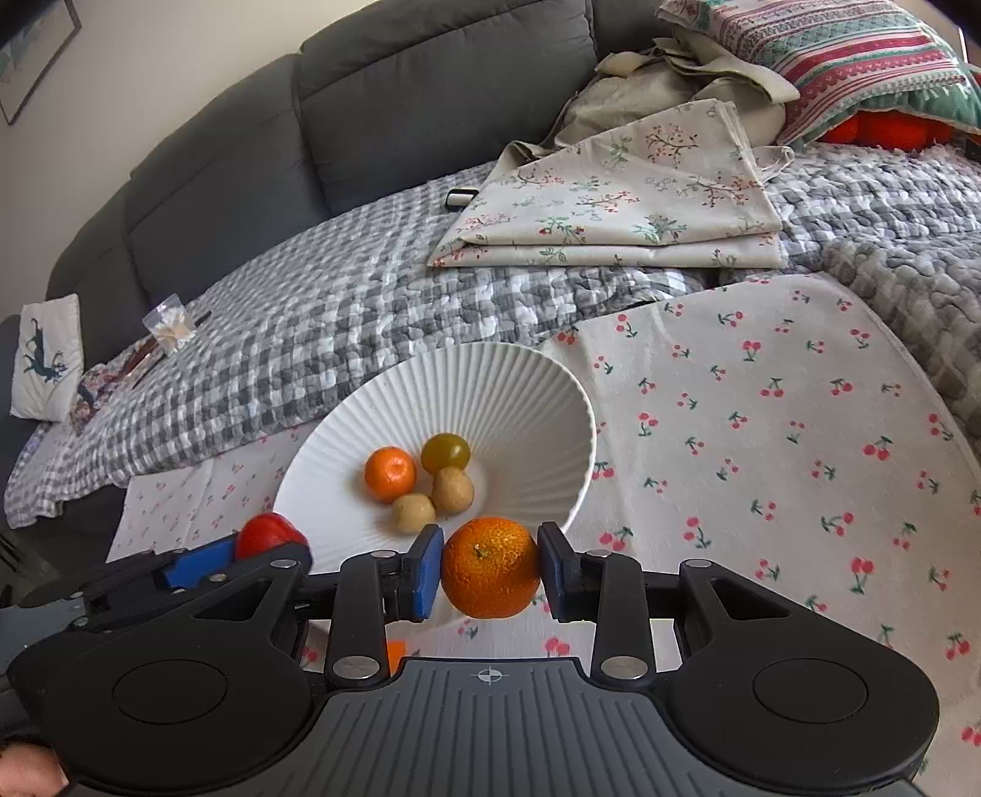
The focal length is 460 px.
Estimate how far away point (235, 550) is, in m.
0.190
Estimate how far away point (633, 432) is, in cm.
27.0
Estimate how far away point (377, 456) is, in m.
0.289
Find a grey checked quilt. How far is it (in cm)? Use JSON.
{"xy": [306, 324], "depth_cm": 42.2}
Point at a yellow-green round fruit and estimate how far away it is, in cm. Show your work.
Pixel: (445, 452)
Edge pixels: (421, 458), (469, 448)
Size in the image = sqrt((469 - 421)^2 + (458 - 448)^2) = 49 px
True size: about 3.2 cm
Distance = focal length * true size / size in the image = 460 * 3.2 / 49 = 30.0 cm
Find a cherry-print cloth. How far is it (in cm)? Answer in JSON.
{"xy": [766, 429], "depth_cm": 22.6}
